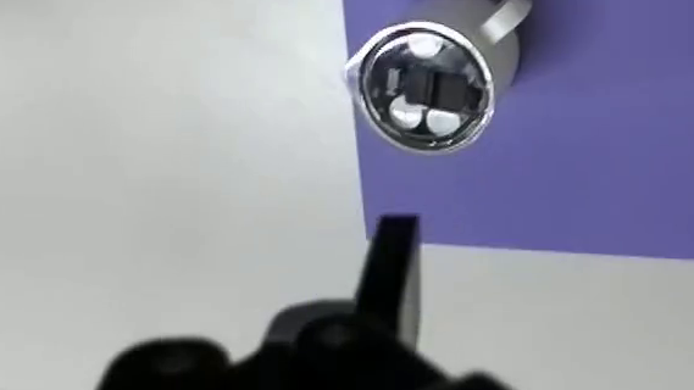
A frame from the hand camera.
- The surface at 309,263 is how far from the camera?
A. 731 millimeters
B. 2608 millimeters
C. 1381 millimeters
- A
- The thin rectangular purple mat at 653,96 is how far from the camera?
A. 583 millimeters
B. 131 millimeters
C. 276 millimeters
- A
- The surface at 323,68 is how far from the camera?
A. 5052 millimeters
B. 657 millimeters
C. 2560 millimeters
D. 1297 millimeters
- B
- The surface at 568,123 is how far from the camera?
A. 611 millimeters
B. 1245 millimeters
- A
- The upright white mug at 442,74 is how far from the camera?
A. 1109 millimeters
B. 532 millimeters
- B
- The surface at 465,305 is how far from the camera?
A. 1085 millimeters
B. 1679 millimeters
C. 700 millimeters
- C
- Please report the distance between the lens and the surface at 144,271.
A. 2397 millimeters
B. 787 millimeters
C. 4183 millimeters
D. 1374 millimeters
- B
- Camera-to-surface at 548,249 range?
A. 952 millimeters
B. 1381 millimeters
C. 453 millimeters
D. 657 millimeters
- D
